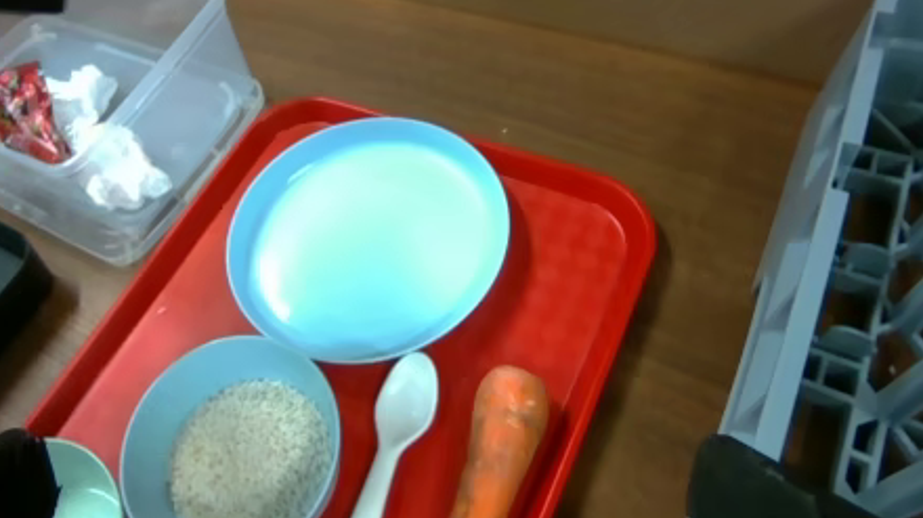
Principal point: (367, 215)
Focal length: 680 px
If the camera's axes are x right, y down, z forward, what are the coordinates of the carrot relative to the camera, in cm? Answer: 7.2, 9.6, 33.8
